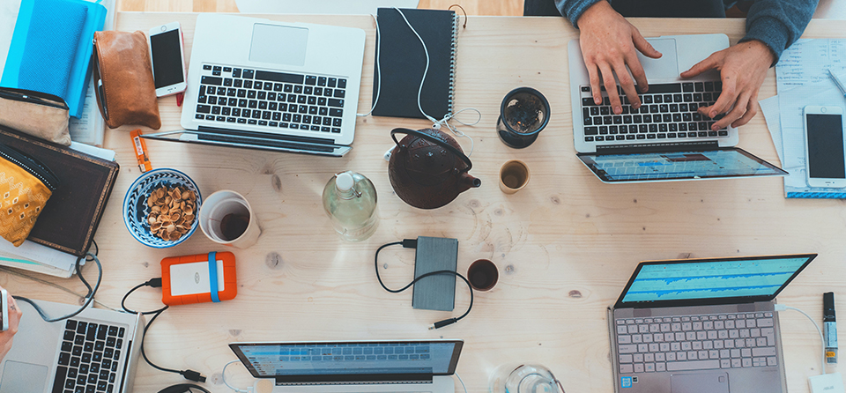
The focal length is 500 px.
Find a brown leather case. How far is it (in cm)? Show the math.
Position in the image: (125, 79)
Edge pixels: (114, 31), (136, 124)
Size in the image = √((136 − 114)² + (124 − 31)²) = 96 px
Physical size ≈ 17.1 cm
Depth = focal length × physical size / size in the image = 500 × 17.1 / 96 = 89.1 cm
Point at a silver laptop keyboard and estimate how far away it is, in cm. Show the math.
Position in the image: (696, 342)
Edge pixels: (617, 345), (774, 338)
Size in the image = √((774 − 617)² + (345 − 338)²) = 157 px
Physical size ≈ 27.6 cm
Depth = focal length × physical size / size in the image = 500 × 27.6 / 157 = 87.9 cm
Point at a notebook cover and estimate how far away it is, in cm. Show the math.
Position in the image: (413, 63)
Edge pixels: (409, 116), (420, 10)
Size in the image = √((420 − 409)² + (116 − 10)²) = 107 px
Physical size ≈ 20.6 cm
Depth = focal length × physical size / size in the image = 500 × 20.6 / 107 = 96.3 cm
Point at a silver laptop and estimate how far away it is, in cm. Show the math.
Position in the image: (271, 85)
Edge pixels: (189, 86), (359, 83)
Size in the image = √((359 − 189)² + (86 − 83)²) = 170 px
Physical size ≈ 31.3 cm
Depth = focal length × physical size / size in the image = 500 × 31.3 / 170 = 92.1 cm
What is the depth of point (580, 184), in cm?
93.3
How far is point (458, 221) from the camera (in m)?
0.916
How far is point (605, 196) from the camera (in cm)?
93.2
